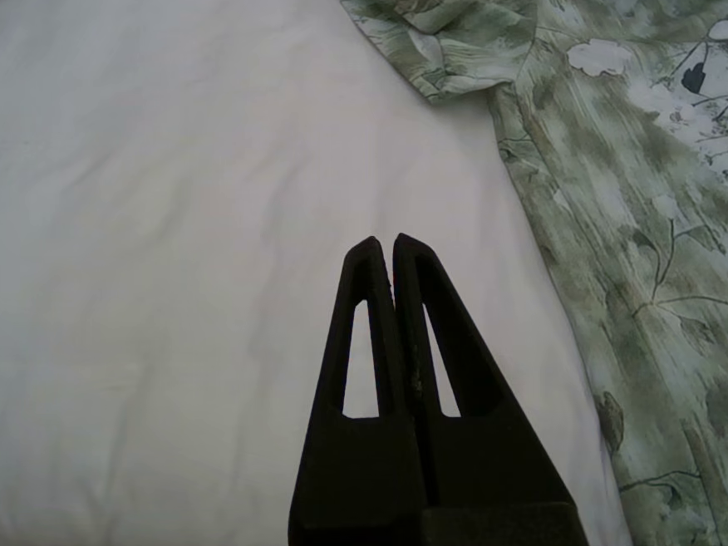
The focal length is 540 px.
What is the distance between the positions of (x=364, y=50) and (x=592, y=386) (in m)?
0.283

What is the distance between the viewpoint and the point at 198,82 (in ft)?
1.264

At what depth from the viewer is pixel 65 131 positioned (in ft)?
1.198

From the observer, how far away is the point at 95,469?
0.921 ft

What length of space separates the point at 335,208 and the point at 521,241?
118 millimetres

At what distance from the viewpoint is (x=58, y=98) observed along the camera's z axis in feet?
1.235

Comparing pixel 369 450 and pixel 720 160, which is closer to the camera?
pixel 369 450

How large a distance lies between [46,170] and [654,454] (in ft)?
1.333

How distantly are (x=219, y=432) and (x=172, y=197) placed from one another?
6.11 inches

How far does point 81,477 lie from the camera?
0.280 metres

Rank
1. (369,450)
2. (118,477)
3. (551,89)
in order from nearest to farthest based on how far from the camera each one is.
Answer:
(369,450) < (118,477) < (551,89)

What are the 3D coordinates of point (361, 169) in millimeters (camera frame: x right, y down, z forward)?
(-2, -68, 358)

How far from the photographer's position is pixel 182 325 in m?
0.311

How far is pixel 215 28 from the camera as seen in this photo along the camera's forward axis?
410 millimetres

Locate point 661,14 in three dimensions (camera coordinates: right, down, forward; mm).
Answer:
(226, -197, 418)

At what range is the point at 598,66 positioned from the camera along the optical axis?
39.0cm

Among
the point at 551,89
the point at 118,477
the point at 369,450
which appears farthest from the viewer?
the point at 551,89

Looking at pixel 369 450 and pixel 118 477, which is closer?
pixel 369 450

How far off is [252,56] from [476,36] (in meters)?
0.167

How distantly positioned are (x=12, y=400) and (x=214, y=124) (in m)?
0.214

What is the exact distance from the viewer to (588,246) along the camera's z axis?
0.328 metres

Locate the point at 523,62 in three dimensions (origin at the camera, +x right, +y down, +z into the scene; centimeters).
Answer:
(11.3, -14.9, 38.7)

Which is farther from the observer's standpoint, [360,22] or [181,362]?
[360,22]
